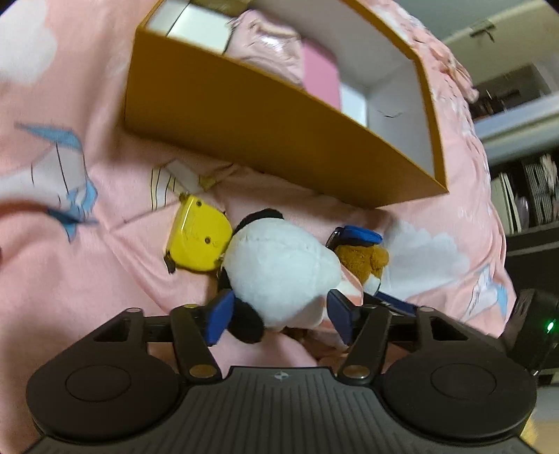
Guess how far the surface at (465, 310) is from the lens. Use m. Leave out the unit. 0.261
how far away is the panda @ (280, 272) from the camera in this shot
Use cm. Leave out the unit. 15.5
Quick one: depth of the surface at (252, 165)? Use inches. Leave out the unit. 9.0
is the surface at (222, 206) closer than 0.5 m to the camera Yes.
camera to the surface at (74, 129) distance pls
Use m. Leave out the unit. 0.113
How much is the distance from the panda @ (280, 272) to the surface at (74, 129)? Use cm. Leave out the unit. 16.0
